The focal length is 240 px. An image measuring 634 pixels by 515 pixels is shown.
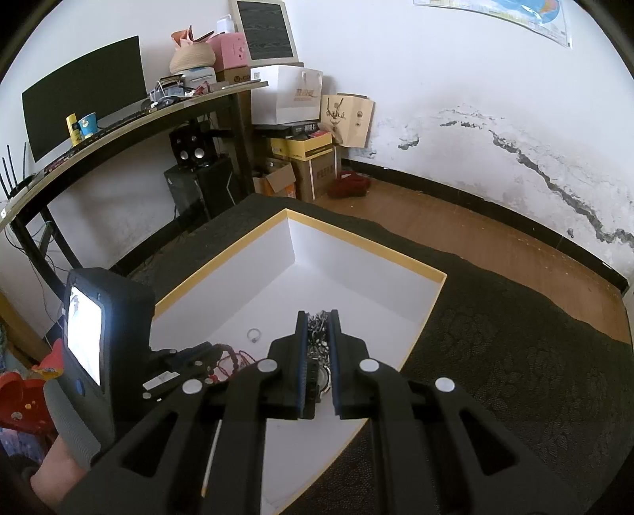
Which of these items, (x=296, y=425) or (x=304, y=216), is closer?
(x=296, y=425)

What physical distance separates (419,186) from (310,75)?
970 millimetres

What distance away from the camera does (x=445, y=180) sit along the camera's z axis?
1.309m

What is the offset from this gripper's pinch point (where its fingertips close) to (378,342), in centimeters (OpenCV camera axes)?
(7.7, 7.0, 16.8)

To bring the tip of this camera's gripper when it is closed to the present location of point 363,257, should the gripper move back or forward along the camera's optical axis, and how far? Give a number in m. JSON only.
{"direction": "forward", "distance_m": 0.172}

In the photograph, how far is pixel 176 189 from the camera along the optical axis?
3.401 ft

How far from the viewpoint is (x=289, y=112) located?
3.736ft

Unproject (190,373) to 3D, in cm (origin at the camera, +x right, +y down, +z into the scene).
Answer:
(-10.1, 9.0, 15.7)

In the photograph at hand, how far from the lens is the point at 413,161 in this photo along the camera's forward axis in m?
1.376

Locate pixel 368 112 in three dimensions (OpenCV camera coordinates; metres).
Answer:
(0.309, -0.906, 1.277)

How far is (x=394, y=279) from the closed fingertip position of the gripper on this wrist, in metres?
0.182

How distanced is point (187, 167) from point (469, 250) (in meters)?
1.427

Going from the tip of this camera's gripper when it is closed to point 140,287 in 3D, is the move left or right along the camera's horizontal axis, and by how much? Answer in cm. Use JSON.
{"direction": "left", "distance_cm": 9.9}

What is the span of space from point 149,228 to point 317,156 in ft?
3.364

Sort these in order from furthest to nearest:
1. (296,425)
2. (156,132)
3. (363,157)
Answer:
(363,157) > (156,132) > (296,425)

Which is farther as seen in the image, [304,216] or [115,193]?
[115,193]

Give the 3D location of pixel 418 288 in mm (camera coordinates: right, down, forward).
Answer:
(117, 34, 267)

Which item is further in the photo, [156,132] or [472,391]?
[156,132]

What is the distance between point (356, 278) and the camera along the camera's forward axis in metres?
0.337

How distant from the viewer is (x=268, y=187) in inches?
44.82

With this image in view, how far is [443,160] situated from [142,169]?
167.9cm

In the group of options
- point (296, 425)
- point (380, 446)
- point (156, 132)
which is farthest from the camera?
point (156, 132)

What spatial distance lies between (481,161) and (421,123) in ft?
1.378

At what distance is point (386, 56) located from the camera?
1.009 meters

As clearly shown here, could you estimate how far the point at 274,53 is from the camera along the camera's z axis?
1.140 meters

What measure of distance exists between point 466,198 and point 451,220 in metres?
0.223

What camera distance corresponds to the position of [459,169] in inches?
47.71
